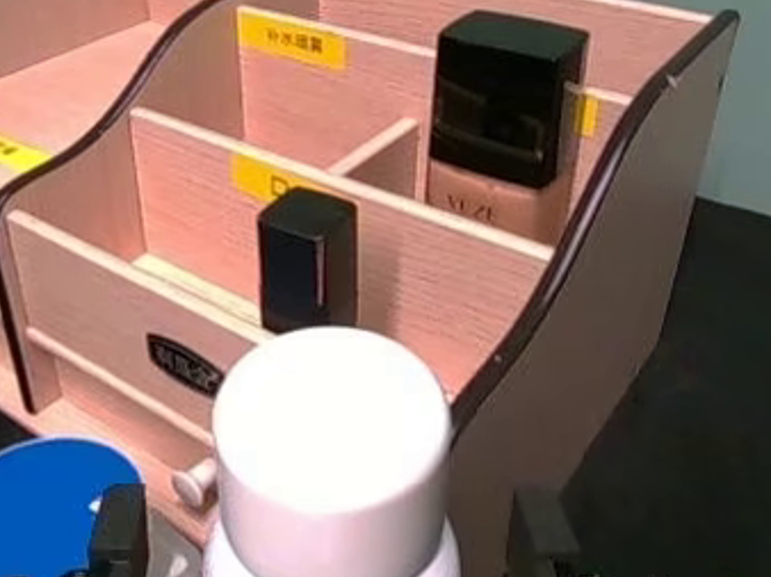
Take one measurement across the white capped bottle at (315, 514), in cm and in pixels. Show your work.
Actual span ≈ 3.4 cm
Edges: (218, 520), (444, 508)
Apparent span = √((444 − 218)² + (520 − 508)²) = 226 px
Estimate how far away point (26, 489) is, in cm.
23.6
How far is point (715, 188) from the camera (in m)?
0.467
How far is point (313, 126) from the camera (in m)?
0.345
